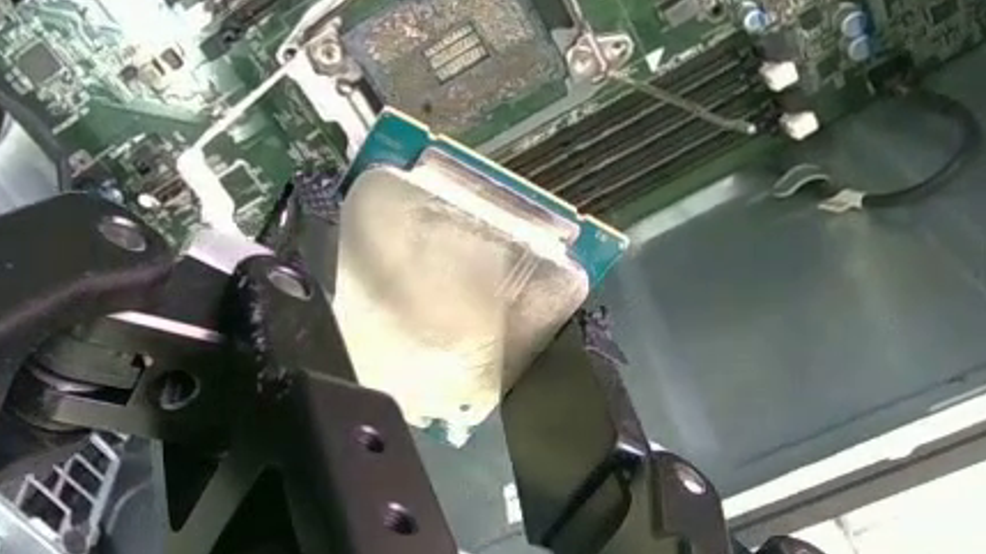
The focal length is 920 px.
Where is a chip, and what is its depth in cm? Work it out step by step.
Pixel: (463, 47)
Edges: (378, 94), (535, 6)
Apparent size = √((535 − 378)² + (94 − 6)²) = 180 px
True size ≈ 5.8 cm
Depth = focal length × true size / apparent size = 920 × 5.8 / 180 = 29.6 cm
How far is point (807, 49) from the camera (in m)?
0.301
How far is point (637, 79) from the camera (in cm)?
30.8
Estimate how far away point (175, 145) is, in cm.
32.6
